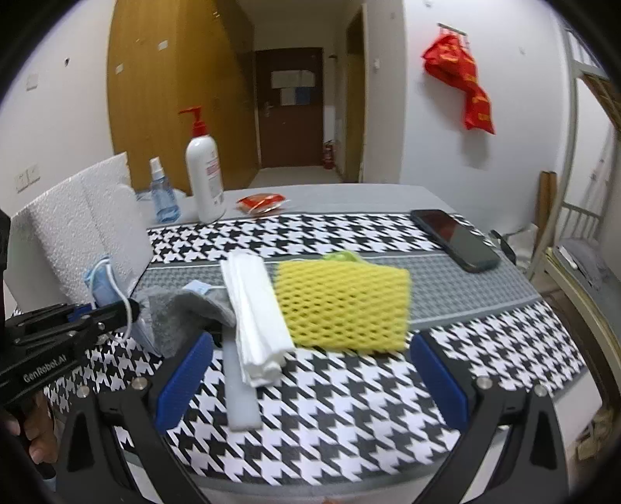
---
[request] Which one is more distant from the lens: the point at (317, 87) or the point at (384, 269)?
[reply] point at (317, 87)
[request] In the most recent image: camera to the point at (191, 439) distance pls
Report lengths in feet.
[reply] 0.4
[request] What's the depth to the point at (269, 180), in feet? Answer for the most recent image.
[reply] 10.0
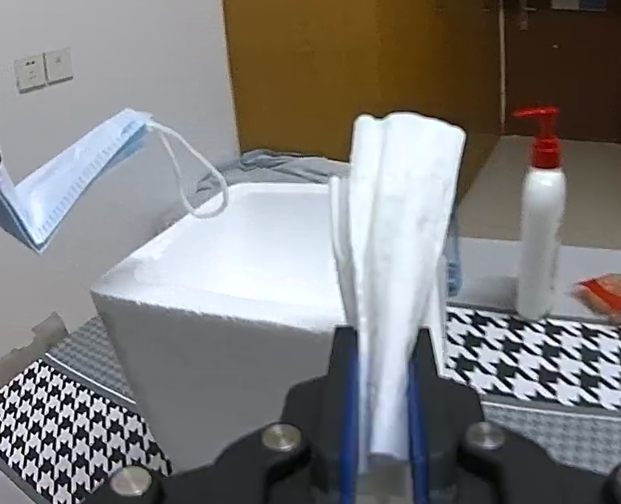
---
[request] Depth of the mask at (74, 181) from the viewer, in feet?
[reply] 0.7
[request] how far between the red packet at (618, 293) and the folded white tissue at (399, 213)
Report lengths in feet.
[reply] 1.3
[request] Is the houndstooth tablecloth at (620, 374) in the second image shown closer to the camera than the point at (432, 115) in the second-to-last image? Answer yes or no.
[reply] Yes.
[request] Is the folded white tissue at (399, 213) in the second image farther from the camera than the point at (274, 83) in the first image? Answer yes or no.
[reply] No.
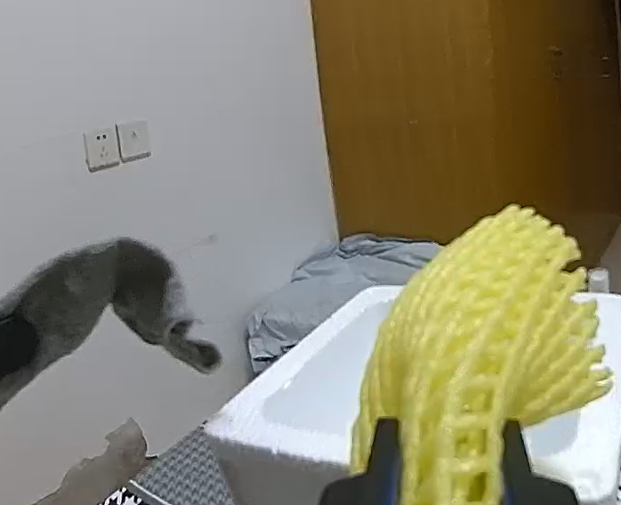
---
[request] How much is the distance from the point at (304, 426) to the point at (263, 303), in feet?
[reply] 4.2
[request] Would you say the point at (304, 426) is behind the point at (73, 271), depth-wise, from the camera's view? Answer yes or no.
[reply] Yes.
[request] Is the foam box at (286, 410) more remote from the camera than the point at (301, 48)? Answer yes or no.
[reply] No.
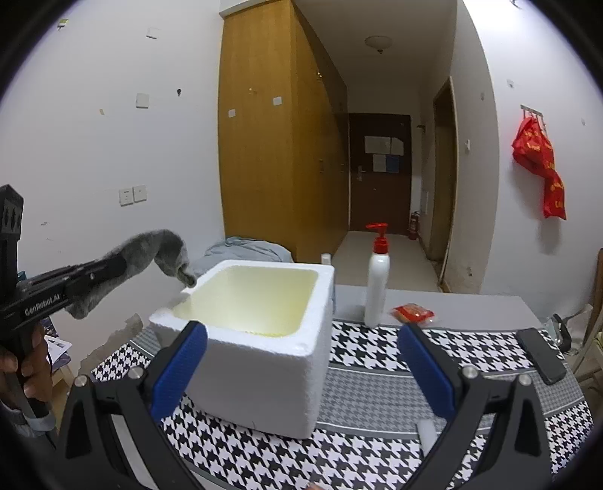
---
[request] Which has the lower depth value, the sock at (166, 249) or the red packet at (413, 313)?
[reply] sock
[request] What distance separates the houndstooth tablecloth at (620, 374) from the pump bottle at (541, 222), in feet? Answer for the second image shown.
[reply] 0.5
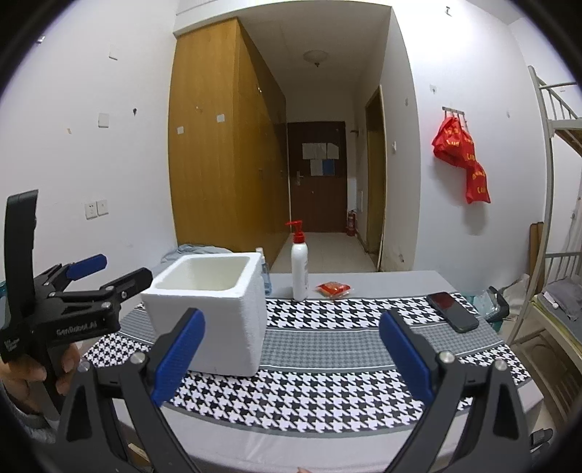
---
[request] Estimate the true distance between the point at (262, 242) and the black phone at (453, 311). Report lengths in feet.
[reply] 6.6
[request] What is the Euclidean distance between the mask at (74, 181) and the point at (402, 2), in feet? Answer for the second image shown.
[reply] 5.2
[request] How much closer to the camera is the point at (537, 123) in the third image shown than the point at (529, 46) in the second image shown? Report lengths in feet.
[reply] 5.3
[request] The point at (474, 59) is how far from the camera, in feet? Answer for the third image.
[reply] 4.5
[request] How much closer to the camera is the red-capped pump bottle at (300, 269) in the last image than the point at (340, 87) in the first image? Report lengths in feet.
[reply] 6.3
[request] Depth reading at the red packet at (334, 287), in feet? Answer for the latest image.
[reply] 1.9
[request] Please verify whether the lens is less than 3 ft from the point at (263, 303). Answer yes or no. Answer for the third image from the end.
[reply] No.
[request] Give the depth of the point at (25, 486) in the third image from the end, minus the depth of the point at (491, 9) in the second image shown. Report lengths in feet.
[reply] -6.5
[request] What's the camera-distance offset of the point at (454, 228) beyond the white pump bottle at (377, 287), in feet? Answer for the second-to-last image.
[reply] 4.4
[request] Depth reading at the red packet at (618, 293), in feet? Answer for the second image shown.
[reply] 1.4
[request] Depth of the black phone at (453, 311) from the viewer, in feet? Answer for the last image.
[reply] 1.4
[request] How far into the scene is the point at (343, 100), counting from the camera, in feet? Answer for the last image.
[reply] 10.9
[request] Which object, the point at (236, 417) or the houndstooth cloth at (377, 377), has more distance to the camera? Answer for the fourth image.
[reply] houndstooth cloth at (377, 377)
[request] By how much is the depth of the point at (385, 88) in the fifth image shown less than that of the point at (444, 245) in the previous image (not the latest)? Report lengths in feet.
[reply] 2.7
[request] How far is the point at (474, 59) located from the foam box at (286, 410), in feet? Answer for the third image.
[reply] 4.4
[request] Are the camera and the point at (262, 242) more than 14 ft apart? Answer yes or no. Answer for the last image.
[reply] No.
